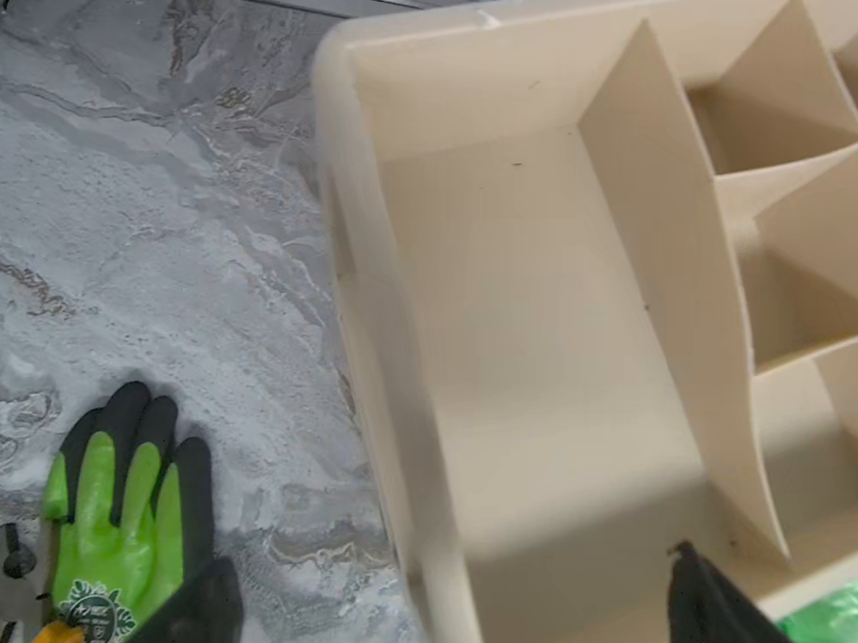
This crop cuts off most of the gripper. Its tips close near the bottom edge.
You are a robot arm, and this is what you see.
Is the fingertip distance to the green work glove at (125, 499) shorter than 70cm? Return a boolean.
true
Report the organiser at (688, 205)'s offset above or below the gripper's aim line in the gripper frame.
up: 0.030m
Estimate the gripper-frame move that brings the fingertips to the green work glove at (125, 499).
left: 0.193m, then down: 0.175m, then forward: 0.178m
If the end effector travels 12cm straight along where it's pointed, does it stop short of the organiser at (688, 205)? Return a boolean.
false
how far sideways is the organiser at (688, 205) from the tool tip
right: 0.063m
